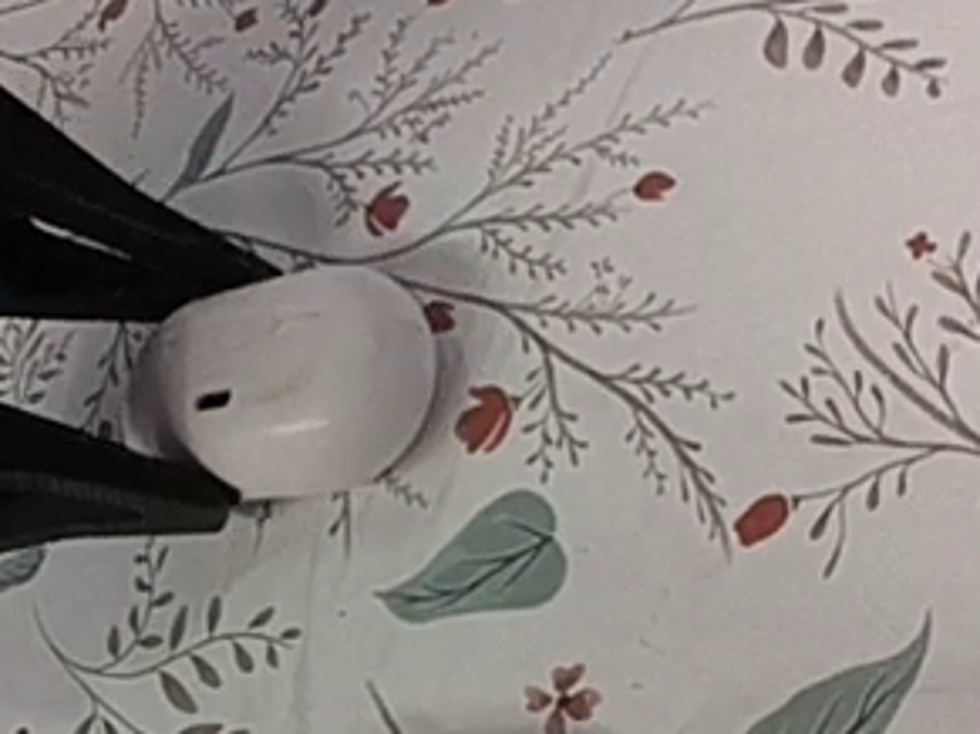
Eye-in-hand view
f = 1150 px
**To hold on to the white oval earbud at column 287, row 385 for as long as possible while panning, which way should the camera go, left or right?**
left

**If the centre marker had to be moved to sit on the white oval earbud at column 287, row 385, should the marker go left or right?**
left

